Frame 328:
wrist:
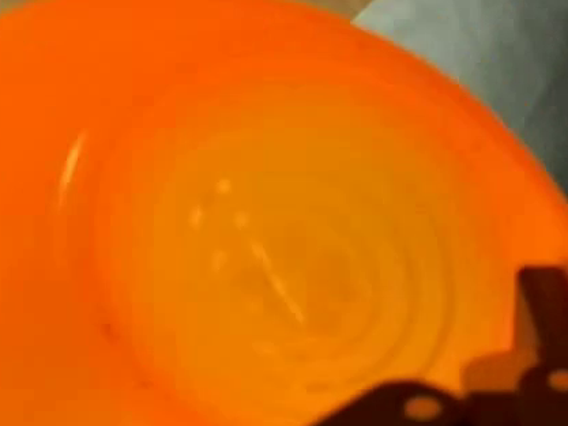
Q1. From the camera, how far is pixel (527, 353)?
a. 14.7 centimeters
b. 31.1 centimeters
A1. a

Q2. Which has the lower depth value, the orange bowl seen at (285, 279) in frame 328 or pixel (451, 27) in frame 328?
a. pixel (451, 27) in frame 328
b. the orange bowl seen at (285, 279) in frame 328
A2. b

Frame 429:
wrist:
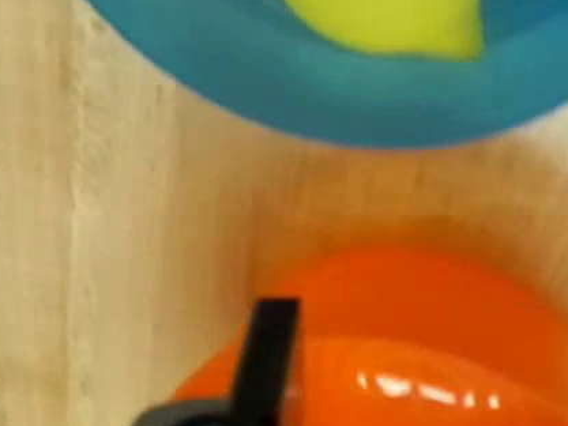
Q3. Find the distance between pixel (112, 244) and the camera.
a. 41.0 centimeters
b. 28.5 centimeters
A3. b

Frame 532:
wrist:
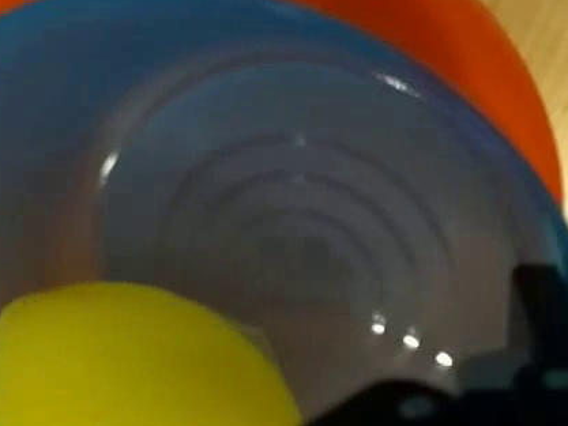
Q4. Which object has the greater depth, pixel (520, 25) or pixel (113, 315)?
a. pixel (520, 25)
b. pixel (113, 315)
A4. a

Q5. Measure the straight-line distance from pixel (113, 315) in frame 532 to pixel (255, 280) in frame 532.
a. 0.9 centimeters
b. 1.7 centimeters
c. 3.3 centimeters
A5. c

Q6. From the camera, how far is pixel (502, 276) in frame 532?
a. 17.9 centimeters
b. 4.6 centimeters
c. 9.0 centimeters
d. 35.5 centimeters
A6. a

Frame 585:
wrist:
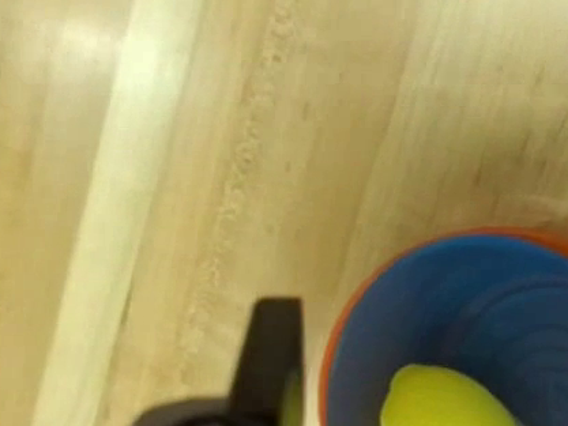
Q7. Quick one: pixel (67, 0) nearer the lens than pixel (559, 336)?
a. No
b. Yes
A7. a

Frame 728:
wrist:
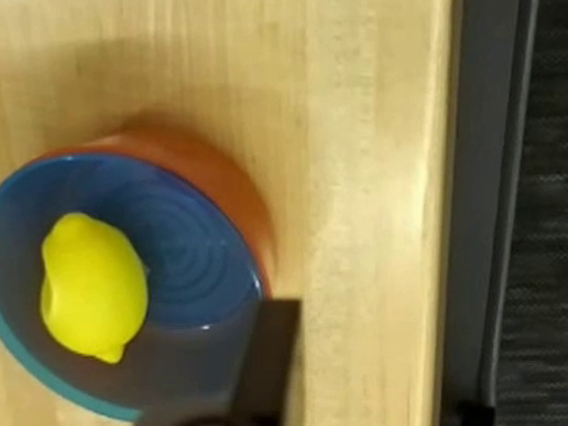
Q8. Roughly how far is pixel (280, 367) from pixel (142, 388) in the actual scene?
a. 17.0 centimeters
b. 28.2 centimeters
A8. b

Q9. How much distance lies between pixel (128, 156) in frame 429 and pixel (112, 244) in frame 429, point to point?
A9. 3.1 centimeters.

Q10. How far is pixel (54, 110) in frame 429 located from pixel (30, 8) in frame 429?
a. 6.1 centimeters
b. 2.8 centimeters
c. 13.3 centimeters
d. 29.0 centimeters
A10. b

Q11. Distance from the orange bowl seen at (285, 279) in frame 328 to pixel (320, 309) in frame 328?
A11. 0.9 centimeters.

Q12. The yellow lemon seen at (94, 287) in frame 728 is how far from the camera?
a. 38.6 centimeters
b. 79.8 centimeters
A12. a

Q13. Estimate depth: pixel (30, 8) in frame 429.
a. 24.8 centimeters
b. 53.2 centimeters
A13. a

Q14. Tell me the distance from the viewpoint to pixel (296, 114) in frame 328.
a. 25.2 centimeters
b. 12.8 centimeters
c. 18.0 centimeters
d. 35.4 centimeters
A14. c

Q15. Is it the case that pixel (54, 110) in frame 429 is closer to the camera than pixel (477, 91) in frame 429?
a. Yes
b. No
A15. b

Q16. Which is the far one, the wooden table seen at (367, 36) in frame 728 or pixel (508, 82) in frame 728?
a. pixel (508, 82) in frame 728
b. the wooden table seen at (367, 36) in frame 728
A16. a

